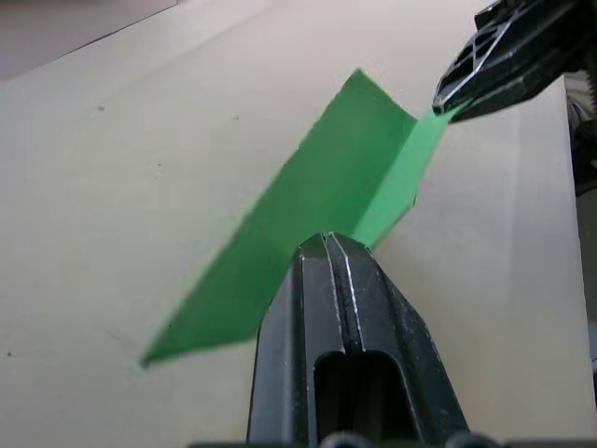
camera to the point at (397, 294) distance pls Around 7.0cm.
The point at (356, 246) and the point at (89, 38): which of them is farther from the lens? The point at (89, 38).
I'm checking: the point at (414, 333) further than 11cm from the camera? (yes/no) No.
